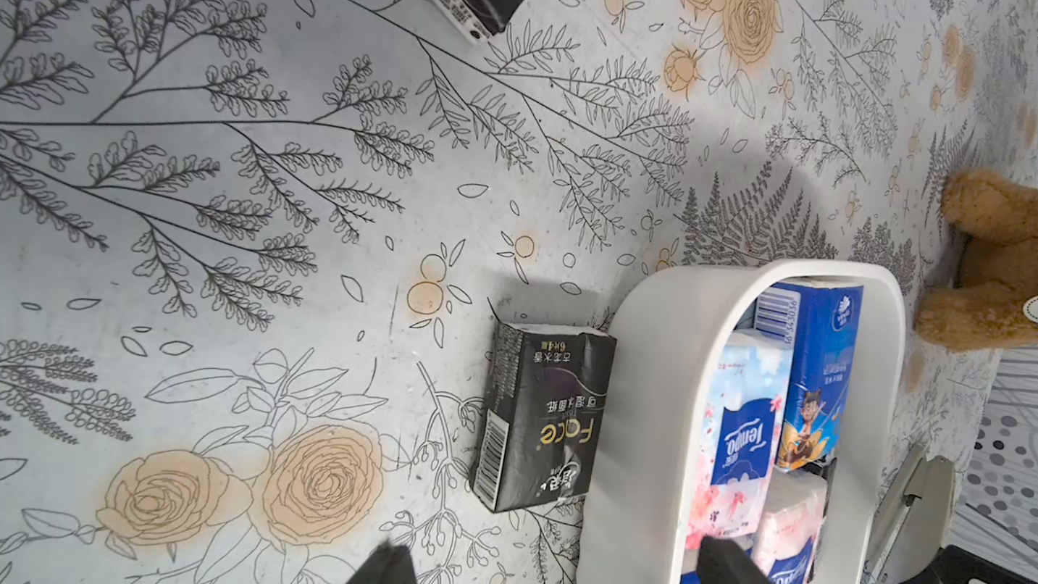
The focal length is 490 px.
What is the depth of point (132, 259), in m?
0.124
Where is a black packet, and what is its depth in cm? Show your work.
Location: (550, 362)
Edges: (529, 506), (556, 326)
Apparent span = sqrt((556 - 529)^2 + (506 - 326)^2) = 182 px
Physical span: about 6.4 cm
Distance from the camera = focal length * physical span / apparent span = 490 * 6.4 / 182 = 17.2 cm
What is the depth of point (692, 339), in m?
0.176
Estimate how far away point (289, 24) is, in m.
0.135
